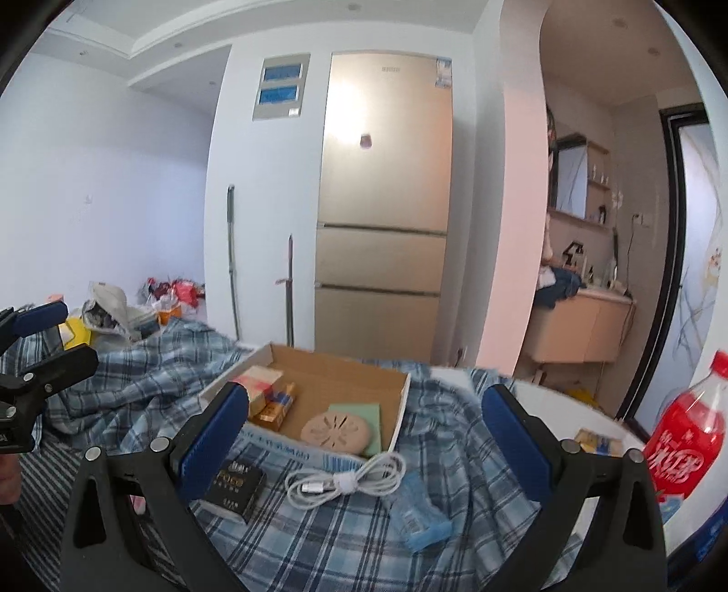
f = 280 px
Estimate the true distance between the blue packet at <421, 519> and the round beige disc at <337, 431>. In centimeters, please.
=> 14.8
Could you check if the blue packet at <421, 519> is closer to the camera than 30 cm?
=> yes
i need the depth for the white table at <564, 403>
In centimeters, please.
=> 38.8
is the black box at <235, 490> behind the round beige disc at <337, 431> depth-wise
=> no
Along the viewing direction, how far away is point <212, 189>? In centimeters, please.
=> 156.7
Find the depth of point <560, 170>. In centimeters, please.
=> 146.9
